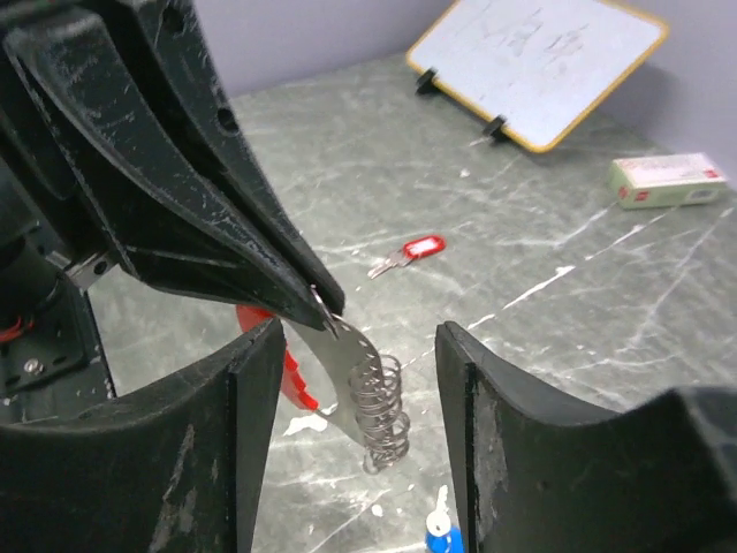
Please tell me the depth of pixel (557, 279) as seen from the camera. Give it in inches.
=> 18.0 in
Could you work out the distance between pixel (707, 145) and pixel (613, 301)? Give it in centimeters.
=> 32.1 cm
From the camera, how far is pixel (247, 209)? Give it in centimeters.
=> 15.8 cm
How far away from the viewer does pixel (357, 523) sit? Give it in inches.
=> 12.2 in
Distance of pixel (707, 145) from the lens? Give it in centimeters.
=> 59.1 cm
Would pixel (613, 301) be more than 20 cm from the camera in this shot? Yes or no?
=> yes
